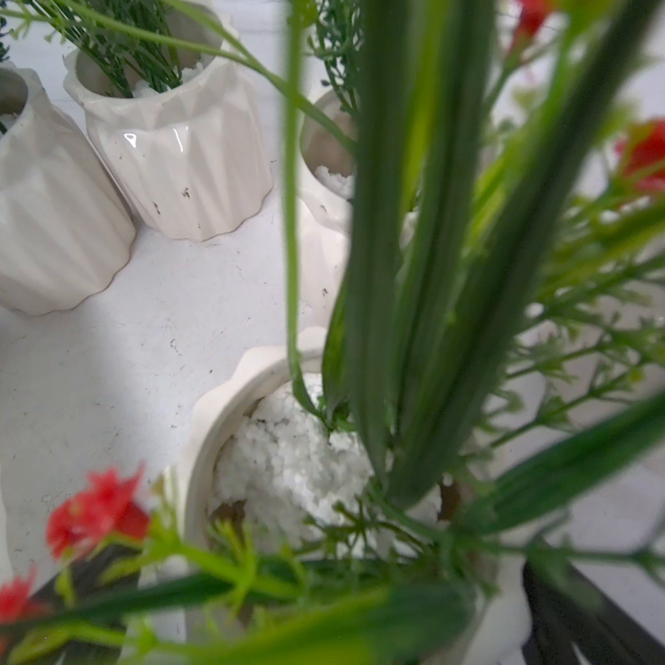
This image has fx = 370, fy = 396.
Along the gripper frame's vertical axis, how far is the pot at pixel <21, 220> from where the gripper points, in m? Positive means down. -0.055
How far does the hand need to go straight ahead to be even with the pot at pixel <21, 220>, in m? 0.107
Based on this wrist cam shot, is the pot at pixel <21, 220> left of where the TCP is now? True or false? true
